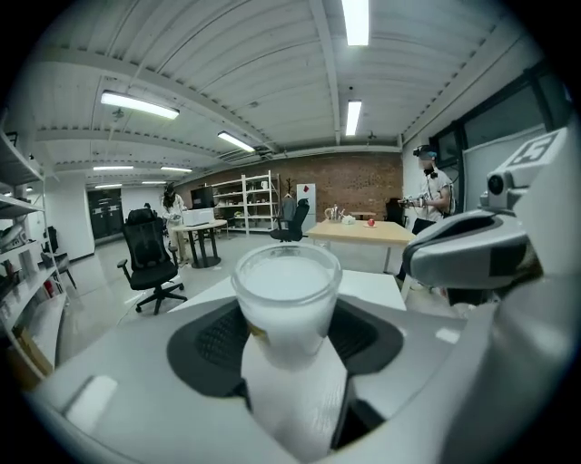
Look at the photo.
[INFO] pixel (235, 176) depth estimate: 418cm.
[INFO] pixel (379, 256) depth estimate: 203cm.
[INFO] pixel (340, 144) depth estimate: 309cm.
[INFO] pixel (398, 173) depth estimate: 280cm.
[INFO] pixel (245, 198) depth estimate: 368cm.
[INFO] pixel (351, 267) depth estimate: 175cm.
